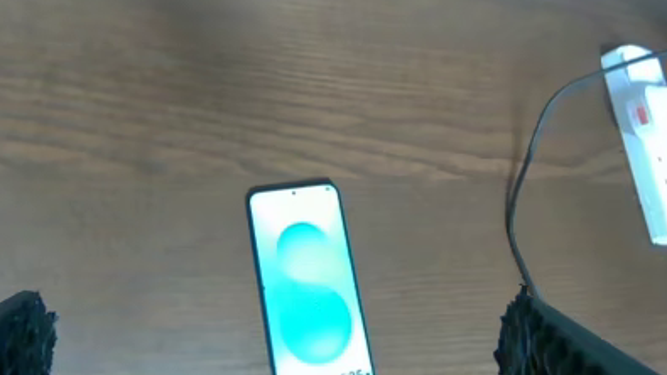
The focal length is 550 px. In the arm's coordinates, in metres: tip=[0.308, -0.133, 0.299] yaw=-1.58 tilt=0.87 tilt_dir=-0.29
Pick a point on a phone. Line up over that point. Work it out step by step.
Phone: at (308, 291)
Spot straight below the gripper: (131, 337)
Error right in the picture ≈ 0.123 m
Error up in the picture ≈ 0.034 m
Picture right, in the arm's axes = (cos(yaw), sin(yaw)) = (cos(-1.58), sin(-1.58)) = (-0.009, -1.000)
Picture up, in the arm's axes = (-sin(yaw), cos(yaw)) = (1.000, -0.009)
Move = error right × picture right + error up × picture up = 0.123 × (-0.009, -1.000) + 0.034 × (1.000, -0.009) = (0.033, -0.123) m
New position = tip + move = (0.308, -0.133) + (0.033, -0.123) = (0.341, -0.256) m
Distance to move = √(0.033² + (-0.123)²) = 0.127 m
Lined up already (within 0.02 m)? 0.127 ≥ 0.02, so no
